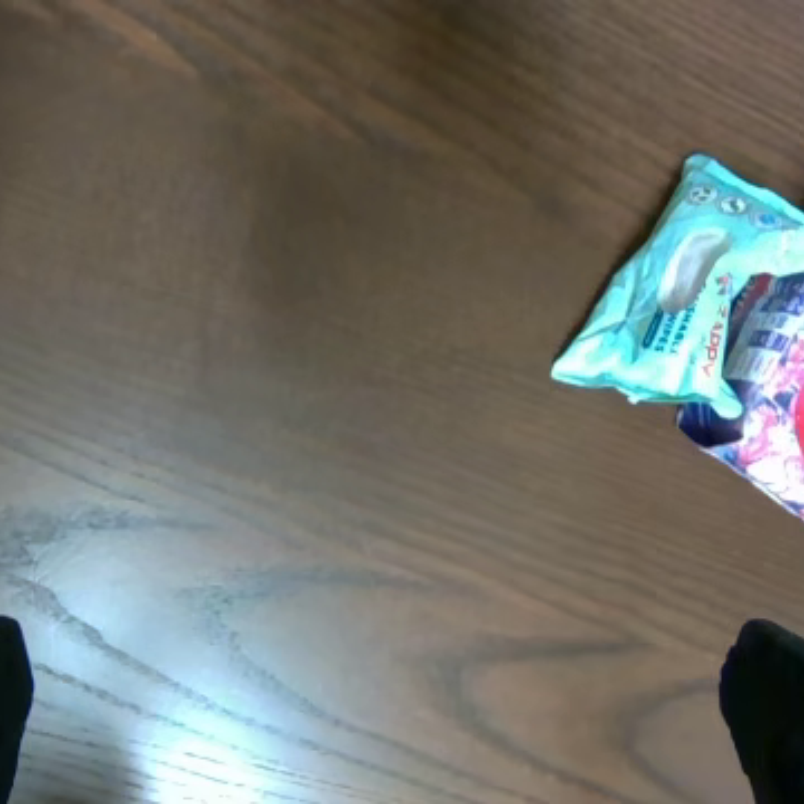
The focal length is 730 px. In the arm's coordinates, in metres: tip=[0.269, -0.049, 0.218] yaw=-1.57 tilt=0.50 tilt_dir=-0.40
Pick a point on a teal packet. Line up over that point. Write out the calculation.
Teal packet: pixel (646, 349)
Where the gripper would land: (264, 478)
Gap right in the image ≈ 0.161 m
Gap up in the image ≈ 0.059 m
Image right, in the arm's axes = (cos(yaw), sin(yaw)) = (cos(-1.57), sin(-1.57)) = (0.001, -1.000)
Image up, in the arm's axes = (-sin(yaw), cos(yaw)) = (1.000, 0.001)
Move = gap right × image right + gap up × image up = 0.161 × (0.001, -1.000) + 0.059 × (1.000, 0.001) = (0.059, -0.161) m
Target = tip + move = (0.269, -0.049) + (0.059, -0.161) = (0.328, -0.210) m
Length of the move = √(0.059² + (-0.161)²) = 0.171 m
Lined up before moving (within 0.02 m)? 0.171 ≥ 0.02, so no
